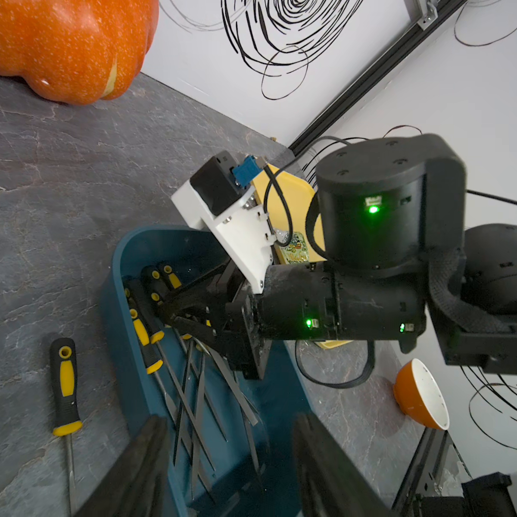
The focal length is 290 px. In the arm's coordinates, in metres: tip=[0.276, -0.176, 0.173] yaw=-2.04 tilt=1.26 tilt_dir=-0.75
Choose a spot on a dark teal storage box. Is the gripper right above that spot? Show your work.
Dark teal storage box: pixel (183, 246)
Where the gripper would land: (68, 471)
Offset right in the image: about 0.040 m
Offset up in the image: about 0.183 m
Image right, in the arm's axes = (cos(yaw), sin(yaw)) = (cos(-2.04), sin(-2.04)) = (-0.452, -0.892)
Image up, in the arm's axes = (-sin(yaw), cos(yaw)) = (0.892, -0.452)
Move = offset right * image right + offset up * image up = 0.040 * (-0.452, -0.892) + 0.183 * (0.892, -0.452) = (0.145, -0.118) m
New position = tip + move = (0.276, -0.176) + (0.145, -0.118) = (0.421, -0.294) m
Length of the move = sqrt(0.145^2 + (-0.118)^2) = 0.187 m
Lined up (within 0.02 m)? 0.187 >= 0.02, so no
